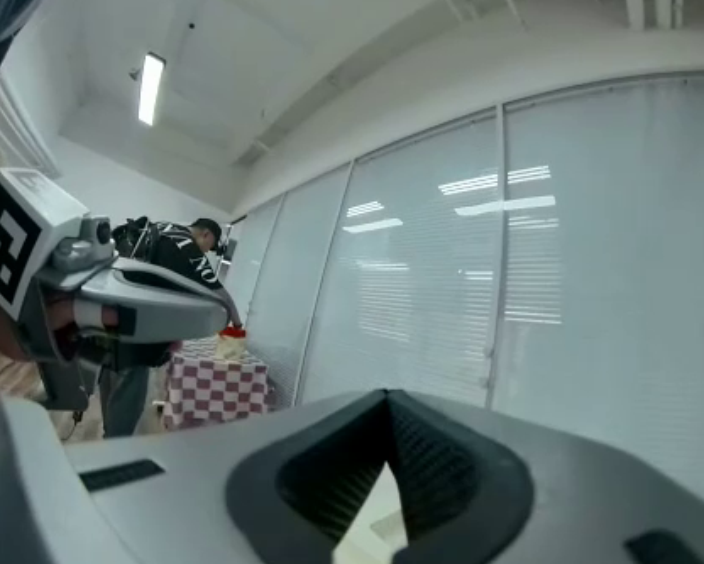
range to the point at <171, 95> = 265 cm
range to the point at <366, 83> = 202 cm
distance from camera to the point at <359, 116> = 188 cm
the point at <357, 327> / the point at <261, 285> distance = 130 cm
the point at <261, 285> depth (from camera) = 227 cm
nearest pick (the point at <357, 327>, the point at <481, 339>) = The point at <481, 339>
